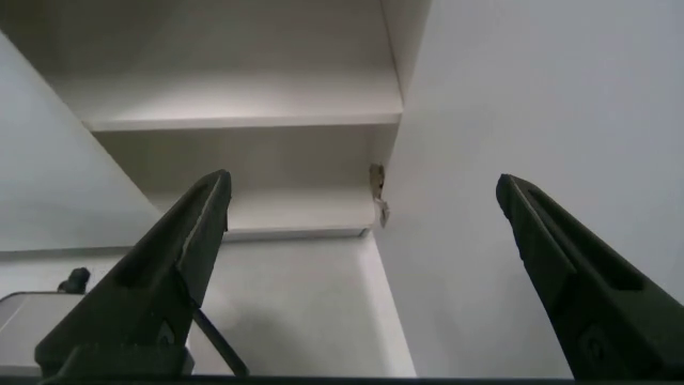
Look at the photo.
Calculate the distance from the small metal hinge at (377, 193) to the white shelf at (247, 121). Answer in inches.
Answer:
The white shelf at (247, 121) lies at a distance from the small metal hinge at (377, 193) of about 10.3in.
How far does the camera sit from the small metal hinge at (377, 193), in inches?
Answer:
Judging by eye, the small metal hinge at (377, 193) is 23.4in from the camera.
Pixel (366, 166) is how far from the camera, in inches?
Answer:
Pixel (366, 166) appears at a camera distance of 27.6in.
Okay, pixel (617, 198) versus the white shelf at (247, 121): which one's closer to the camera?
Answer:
Of pixel (617, 198) and the white shelf at (247, 121), the one in front from the camera's view is pixel (617, 198).
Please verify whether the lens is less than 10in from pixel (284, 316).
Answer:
No
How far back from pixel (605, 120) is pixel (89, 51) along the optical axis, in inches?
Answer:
Depth-wise, pixel (89, 51) exceeds pixel (605, 120) by 11.5in.
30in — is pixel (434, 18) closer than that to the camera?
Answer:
Yes
